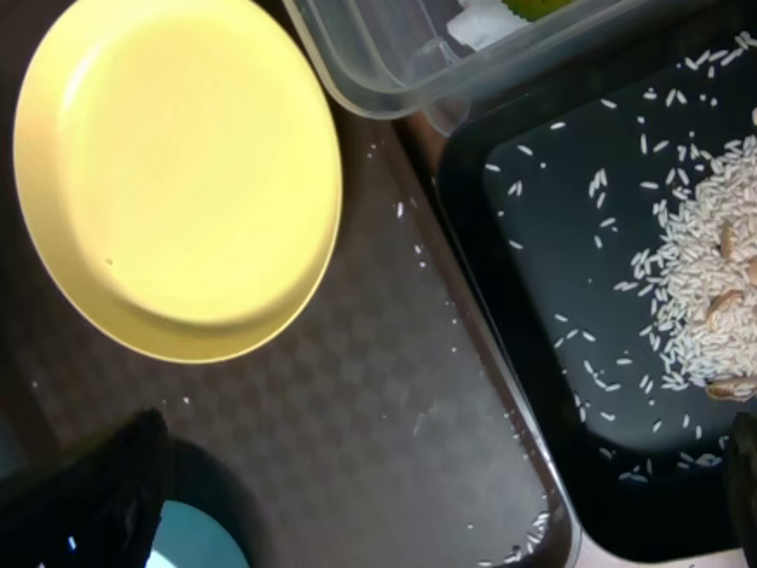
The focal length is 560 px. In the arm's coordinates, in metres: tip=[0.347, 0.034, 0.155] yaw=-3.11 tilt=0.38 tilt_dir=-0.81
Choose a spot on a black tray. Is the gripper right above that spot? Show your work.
Black tray: at (659, 522)
Spot straight below the gripper: (535, 280)
Gap right in the picture ≈ 0.058 m
Gap up in the picture ≈ -0.106 m
Picture right, in the arm's axes = (cos(yaw), sin(yaw)) = (cos(-3.11), sin(-3.11)) = (-1.000, -0.032)
Picture up, in the arm's axes = (-sin(yaw), cos(yaw)) = (0.032, -1.000)
Move = gap right × picture right + gap up × picture up = 0.058 × (-1.000, -0.032) + (-0.106) × (0.032, -1.000) = (-0.061, 0.104) m
Goal = tip + move = (0.347, 0.034) + (-0.061, 0.104) = (0.286, 0.138) m
Distance to move = √((-0.061)² + 0.104²) = 0.121 m
Lined up (within 0.02 m)? 0.121 ≥ 0.02, so no
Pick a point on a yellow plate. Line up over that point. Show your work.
Yellow plate: at (177, 161)
Spot straight below the gripper: (535, 280)
Gap right in the picture ≈ -0.182 m
Gap up in the picture ≈ 0.051 m
Picture right, in the arm's axes = (cos(yaw), sin(yaw)) = (cos(-3.11), sin(-3.11)) = (-1.000, -0.032)
Picture up, in the arm's axes = (-sin(yaw), cos(yaw)) = (0.032, -1.000)
Move = gap right × picture right + gap up × picture up = -0.182 × (-1.000, -0.032) + 0.051 × (0.032, -1.000) = (0.184, -0.045) m
Goal = tip + move = (0.347, 0.034) + (0.184, -0.045) = (0.531, -0.011) m
Distance to move = √(0.184² + (-0.045)²) = 0.189 m
Lined up before moving (within 0.02 m)? 0.189 ≥ 0.02, so no
